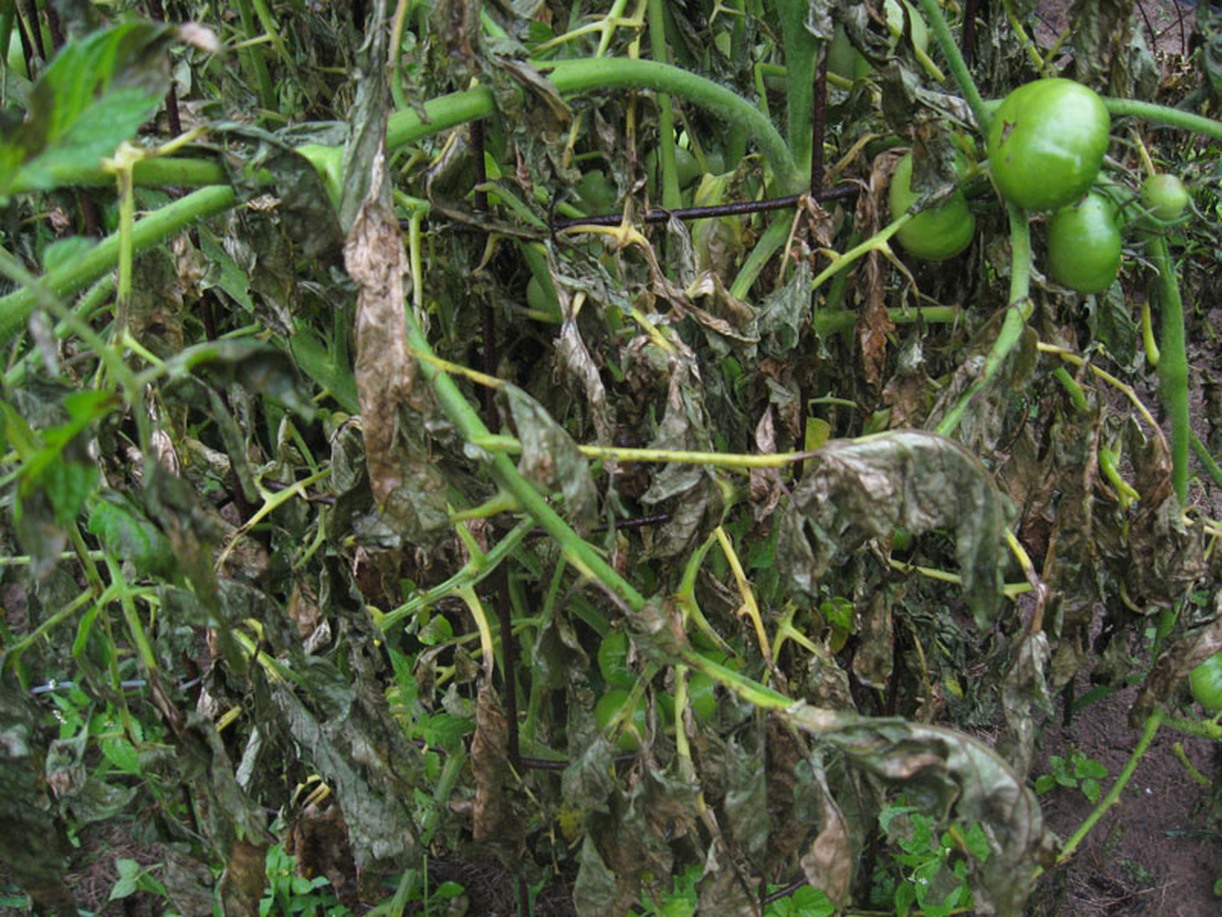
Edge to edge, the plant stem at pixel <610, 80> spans 13mm.
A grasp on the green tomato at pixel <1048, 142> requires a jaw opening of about 55mm.
